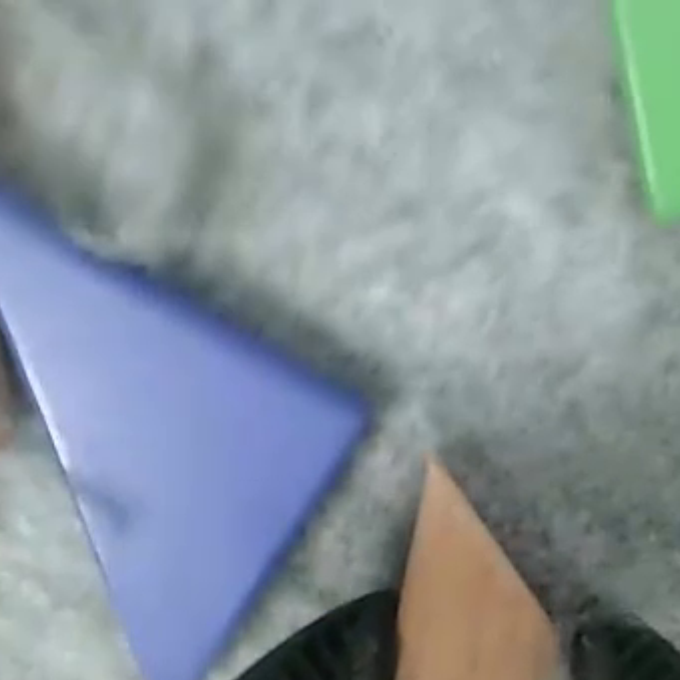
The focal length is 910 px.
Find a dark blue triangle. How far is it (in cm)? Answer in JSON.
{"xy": [169, 470], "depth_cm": 10.4}
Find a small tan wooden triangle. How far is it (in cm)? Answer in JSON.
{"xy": [458, 602], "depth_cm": 11.0}
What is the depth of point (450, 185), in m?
0.099
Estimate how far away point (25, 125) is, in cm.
9.6
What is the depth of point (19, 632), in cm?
11.9
